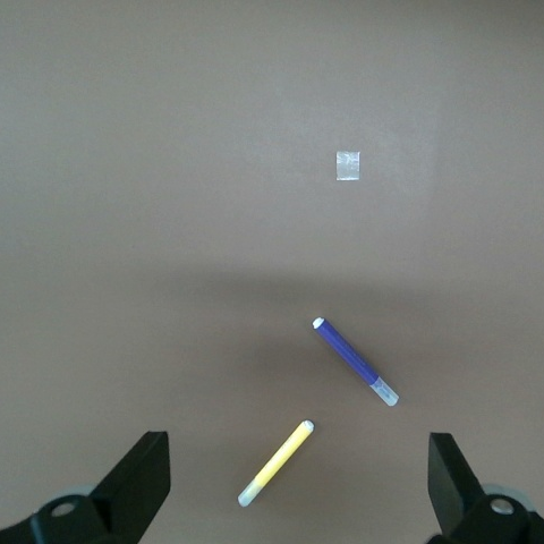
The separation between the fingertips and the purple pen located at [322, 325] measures 32 centimeters.
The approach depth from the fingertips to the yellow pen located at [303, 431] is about 33 centimeters.
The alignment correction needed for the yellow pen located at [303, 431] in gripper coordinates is 2 centimeters left and 15 centimeters down.
